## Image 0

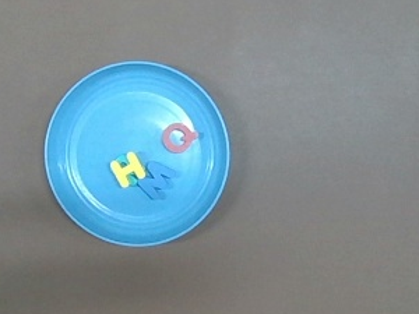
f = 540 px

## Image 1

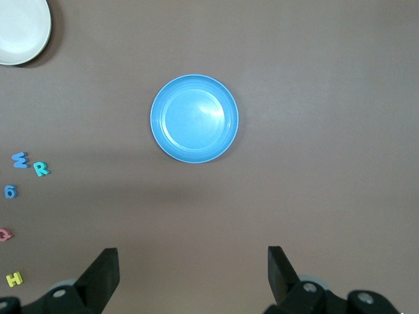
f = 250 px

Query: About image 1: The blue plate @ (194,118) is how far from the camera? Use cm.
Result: Around 58 cm.
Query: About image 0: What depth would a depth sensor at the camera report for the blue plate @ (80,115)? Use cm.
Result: Around 59 cm.
